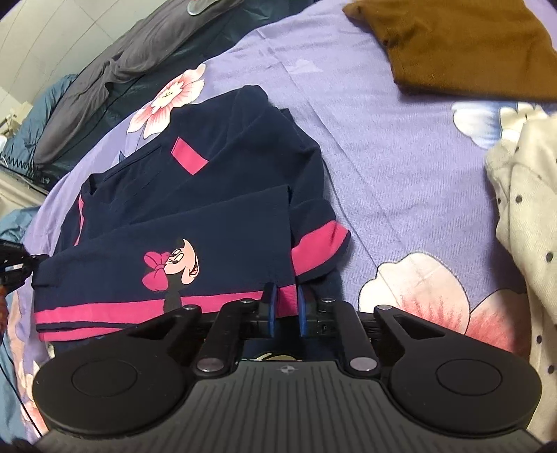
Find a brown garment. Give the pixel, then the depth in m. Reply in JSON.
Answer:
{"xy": [462, 45], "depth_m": 0.153}

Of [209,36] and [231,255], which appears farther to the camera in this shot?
[209,36]

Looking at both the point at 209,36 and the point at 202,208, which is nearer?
the point at 202,208

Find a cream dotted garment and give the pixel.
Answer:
(522,209)

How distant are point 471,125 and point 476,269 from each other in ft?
0.355

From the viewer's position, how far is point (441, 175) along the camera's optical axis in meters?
0.155

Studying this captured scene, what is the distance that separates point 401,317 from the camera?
0.269 feet

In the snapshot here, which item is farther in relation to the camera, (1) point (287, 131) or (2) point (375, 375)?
(1) point (287, 131)

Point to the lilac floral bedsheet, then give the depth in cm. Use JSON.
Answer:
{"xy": [383, 146], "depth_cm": 17.8}

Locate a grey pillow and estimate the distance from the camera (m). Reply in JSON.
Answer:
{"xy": [114, 66], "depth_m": 0.560}

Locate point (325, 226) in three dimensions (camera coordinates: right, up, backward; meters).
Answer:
(0.023, 0.000, -0.158)

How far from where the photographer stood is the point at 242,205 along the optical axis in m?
0.183

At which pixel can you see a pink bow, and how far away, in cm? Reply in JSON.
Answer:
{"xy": [155, 280], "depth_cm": 19.5}

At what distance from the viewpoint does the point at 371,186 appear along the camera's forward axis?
0.566 ft

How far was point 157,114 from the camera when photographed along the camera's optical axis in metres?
0.313

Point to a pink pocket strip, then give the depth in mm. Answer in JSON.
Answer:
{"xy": [189, 155], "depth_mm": 242}

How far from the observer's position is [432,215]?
0.151m

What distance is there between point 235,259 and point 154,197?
131mm

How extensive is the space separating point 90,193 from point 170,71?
0.495m

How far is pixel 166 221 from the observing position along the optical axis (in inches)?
8.14

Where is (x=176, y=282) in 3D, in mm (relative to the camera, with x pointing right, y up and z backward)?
(-88, -45, -188)

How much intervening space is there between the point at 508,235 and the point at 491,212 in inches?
2.10

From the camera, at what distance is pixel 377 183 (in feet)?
0.562
